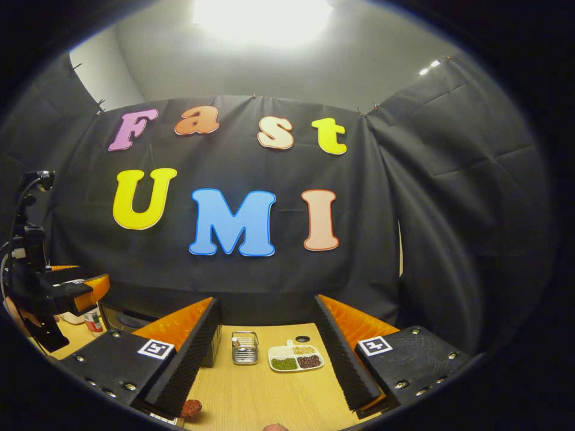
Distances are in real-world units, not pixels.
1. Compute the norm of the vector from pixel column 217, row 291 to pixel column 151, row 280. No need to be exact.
approximately 30cm
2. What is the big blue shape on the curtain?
The letter M
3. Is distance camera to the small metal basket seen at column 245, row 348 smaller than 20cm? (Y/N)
N
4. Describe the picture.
A fisheye view past a gripper's two black and orange fingers shows a wooden table with a few items on it, in front of a black curtain with colourful letters.
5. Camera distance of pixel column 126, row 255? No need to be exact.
approximately 59cm
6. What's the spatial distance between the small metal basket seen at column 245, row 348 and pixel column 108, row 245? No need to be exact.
approximately 76cm
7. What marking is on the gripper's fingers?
Each has a square black and white marker on it.
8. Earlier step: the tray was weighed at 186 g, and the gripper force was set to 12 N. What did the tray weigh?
186 g
